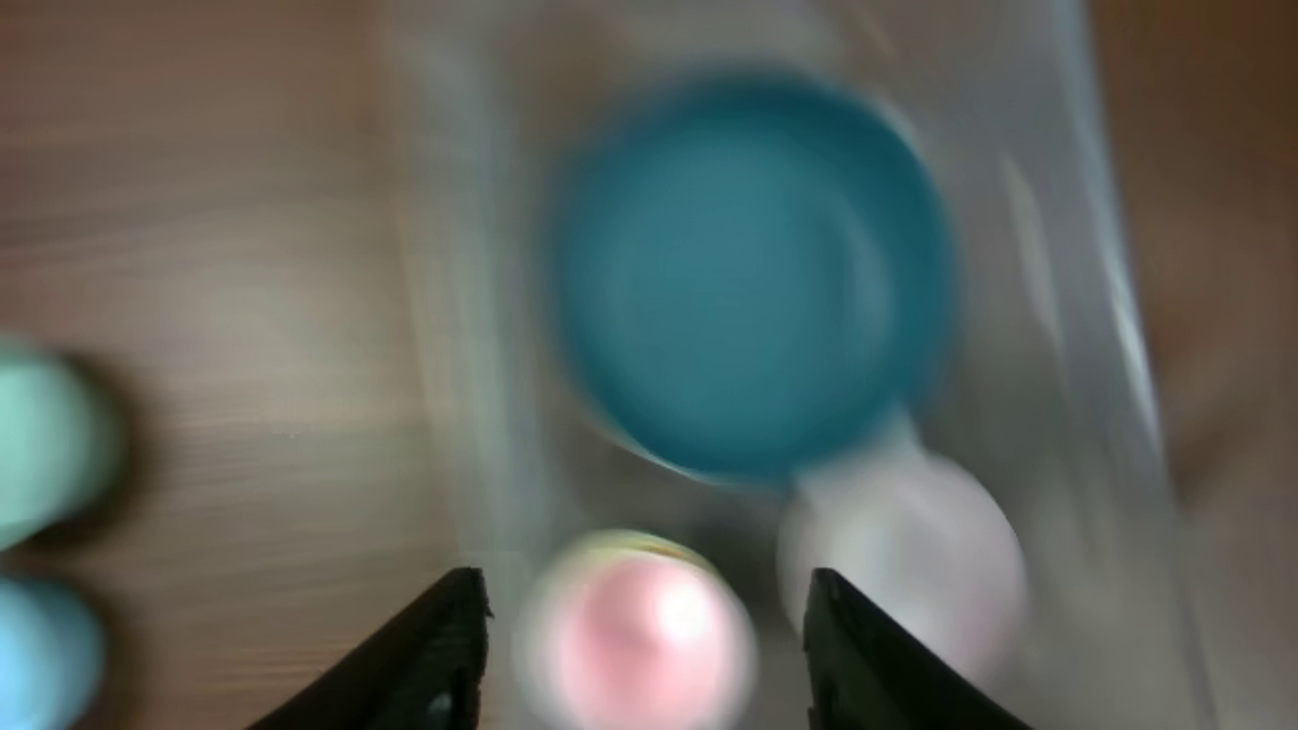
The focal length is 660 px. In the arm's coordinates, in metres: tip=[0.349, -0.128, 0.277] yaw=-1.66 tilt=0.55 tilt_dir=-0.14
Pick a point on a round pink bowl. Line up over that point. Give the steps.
Round pink bowl: at (637, 631)
Spot straight below the gripper: (635, 472)
Error right in the picture ≈ 0.001 m
Error up in the picture ≈ -0.053 m
Picture right, in the arm's axes = (cos(yaw), sin(yaw)) = (cos(-1.66), sin(-1.66)) = (-0.089, -0.996)
Picture up, in the arm's axes = (-sin(yaw), cos(yaw)) = (0.996, -0.089)
Move = error right × picture right + error up × picture up = 0.001 × (-0.089, -0.996) + (-0.053) × (0.996, -0.089) = (-0.053, 0.004) m
Goal = tip + move = (0.349, -0.128) + (-0.053, 0.004) = (0.296, -0.124) m
Length of the move = √((-0.053)² + 0.004²) = 0.053 m
Lined up before moving (within 0.02 m)? 0.053 ≥ 0.02, so no
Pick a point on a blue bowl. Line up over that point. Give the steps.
Blue bowl: at (755, 272)
Spot straight below the gripper: (635, 472)
Error right in the picture ≈ 0.066 m
Error up in the picture ≈ 0.112 m
Picture right, in the arm's axes = (cos(yaw), sin(yaw)) = (cos(-1.66), sin(-1.66)) = (-0.089, -0.996)
Picture up, in the arm's axes = (-sin(yaw), cos(yaw)) = (0.996, -0.089)
Move = error right × picture right + error up × picture up = 0.066 × (-0.089, -0.996) + 0.112 × (0.996, -0.089) = (0.106, -0.076) m
Goal = tip + move = (0.349, -0.128) + (0.106, -0.076) = (0.455, -0.204) m
Length of the move = √(0.106² + (-0.076)²) = 0.130 m
Lined up before moving (within 0.02 m)? 0.130 ≥ 0.02, so no
